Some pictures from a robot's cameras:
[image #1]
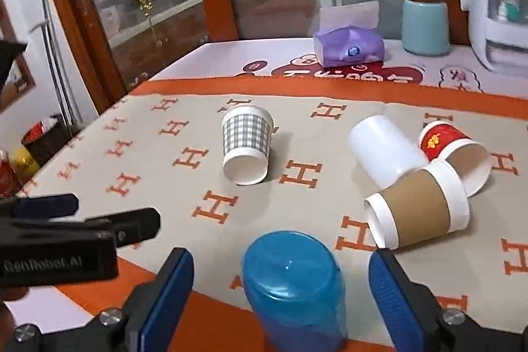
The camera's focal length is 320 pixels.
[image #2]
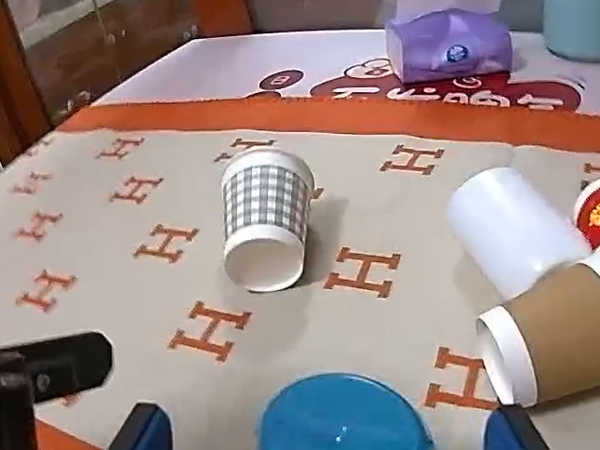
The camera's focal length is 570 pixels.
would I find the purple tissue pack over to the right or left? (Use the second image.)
Right.
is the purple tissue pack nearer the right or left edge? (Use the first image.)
Right.
